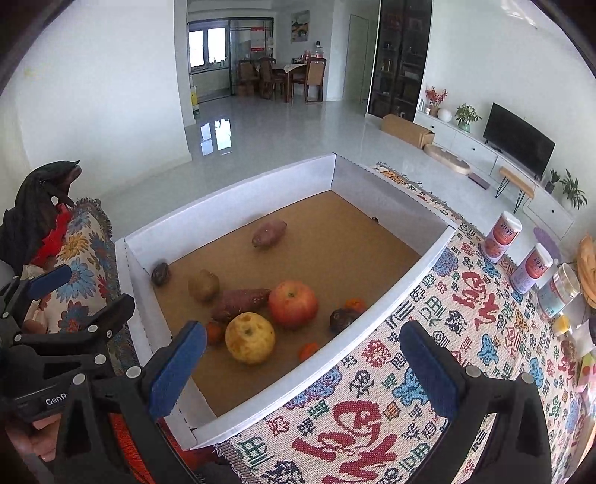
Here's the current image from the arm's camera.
<question>Is the camera more than 100 centimetres away from point (308, 164)?</question>
<answer>no</answer>
<question>what depth is point (389, 416) at
No need to be exact. Reply in plain English.</question>
<answer>The distance from the camera to point (389, 416) comes out to 23 centimetres.</answer>
<question>Which lies at a shorter distance from the camera: point (348, 137) or point (176, 255)? Reply in plain English.</question>
<answer>The nearer to the camera, of point (348, 137) and point (176, 255), is point (176, 255).</answer>
<question>Which one is deeper in the image, point (434, 293) or point (370, 233)? Reply in plain English.</question>
<answer>Checking point (370, 233) against point (434, 293), the farther from the camera turns out to be point (370, 233).</answer>
